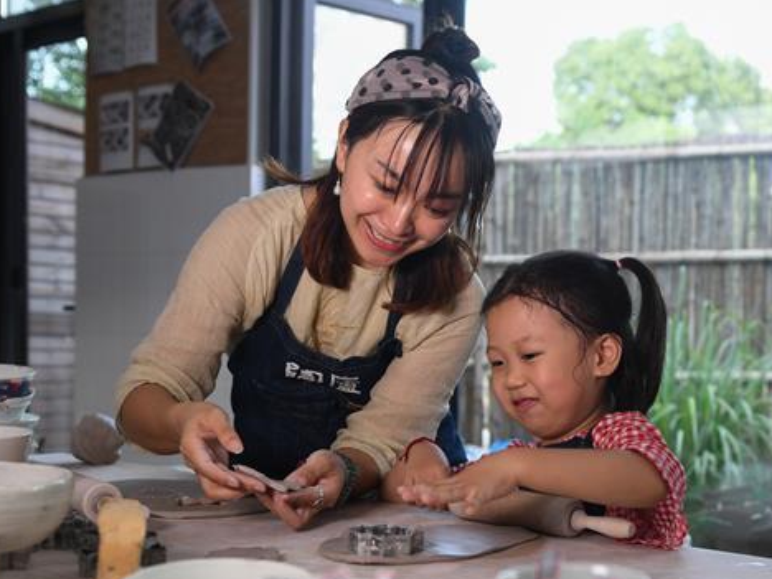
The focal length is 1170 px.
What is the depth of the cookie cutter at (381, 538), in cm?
144.9
